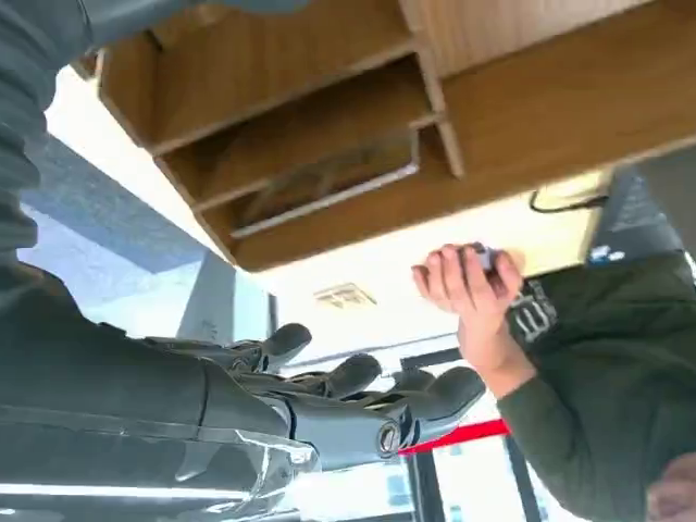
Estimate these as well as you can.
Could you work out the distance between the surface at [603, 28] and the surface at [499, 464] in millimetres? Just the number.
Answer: 3428
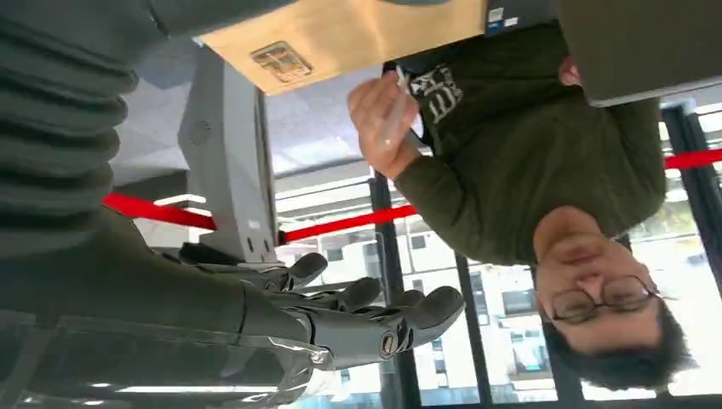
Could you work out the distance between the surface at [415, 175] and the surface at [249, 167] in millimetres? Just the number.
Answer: 858
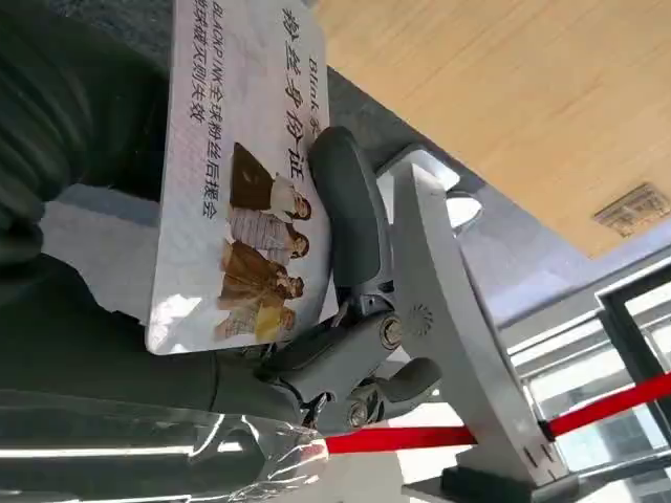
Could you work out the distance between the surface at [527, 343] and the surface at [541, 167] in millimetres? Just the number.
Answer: 3202
